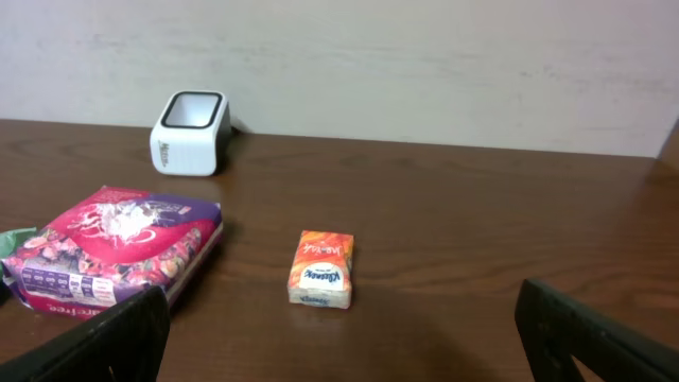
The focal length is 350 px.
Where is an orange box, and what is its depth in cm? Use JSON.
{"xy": [319, 281], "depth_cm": 28.7}
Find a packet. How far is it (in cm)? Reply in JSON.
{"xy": [131, 242], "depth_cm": 27.6}
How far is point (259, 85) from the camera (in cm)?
56.8
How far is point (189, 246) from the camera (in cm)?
28.8
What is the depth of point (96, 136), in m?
0.585
